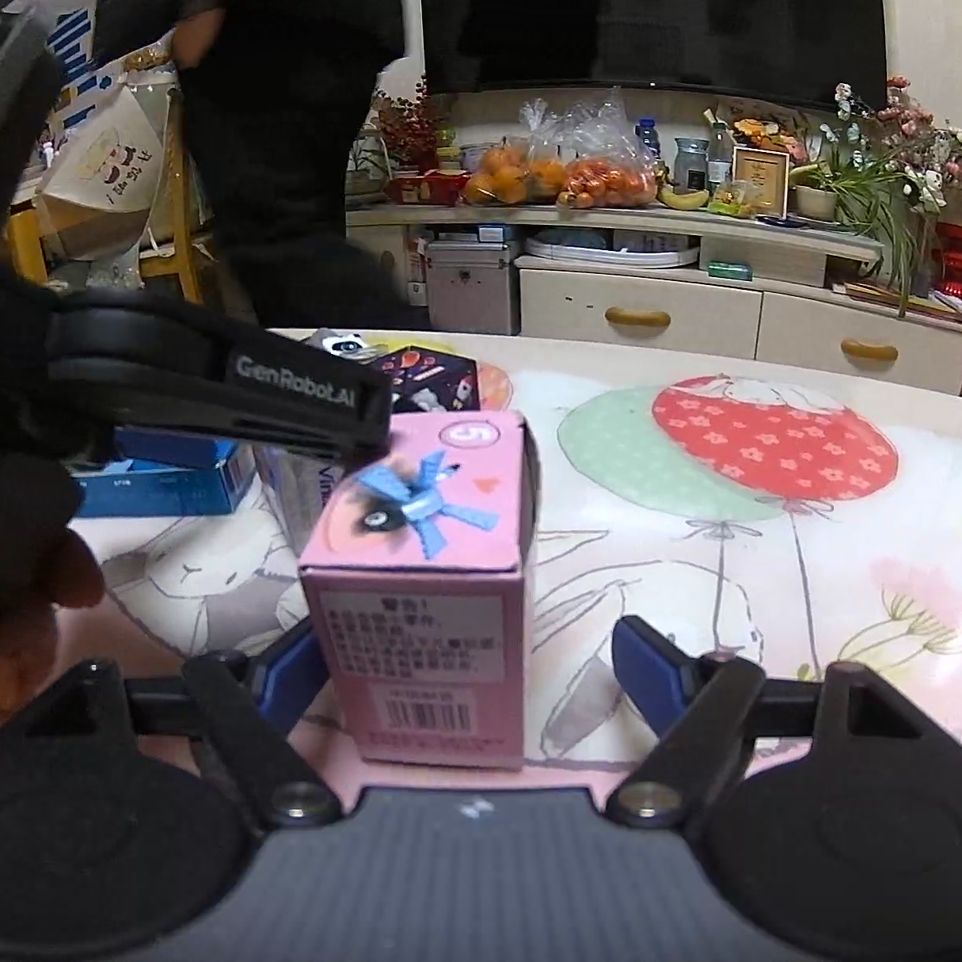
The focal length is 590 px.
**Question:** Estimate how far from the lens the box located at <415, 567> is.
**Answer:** 9.8cm

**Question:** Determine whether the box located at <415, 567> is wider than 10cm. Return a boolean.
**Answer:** false

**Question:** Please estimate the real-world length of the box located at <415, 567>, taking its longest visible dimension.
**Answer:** 8.3cm

